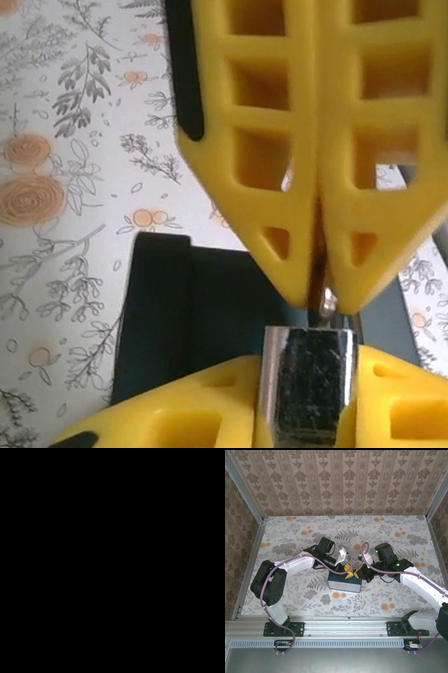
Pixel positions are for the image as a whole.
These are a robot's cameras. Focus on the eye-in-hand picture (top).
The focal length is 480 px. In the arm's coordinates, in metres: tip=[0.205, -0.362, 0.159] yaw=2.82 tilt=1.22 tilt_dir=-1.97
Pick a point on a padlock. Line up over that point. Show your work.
Padlock: at (310, 433)
Where the gripper would land: (299, 374)
Error right in the image ~ -0.002 m
Error up in the image ~ -0.015 m
Image right, in the arm's axes = (cos(yaw), sin(yaw)) = (cos(2.82), sin(2.82)) = (-0.949, 0.316)
Image up, in the arm's axes = (-sin(yaw), cos(yaw)) = (-0.316, -0.949)
Move = error right * image right + error up * image up = -0.002 * (-0.949, 0.316) + (-0.015) * (-0.316, -0.949) = (0.007, 0.014) m
Goal = tip + move = (0.205, -0.362) + (0.007, 0.014) = (0.212, -0.348) m
Distance to move = sqrt(0.007**2 + 0.014**2) = 0.016 m
Lined up before the move (within 0.02 m)? 0.016 < 0.02, so yes
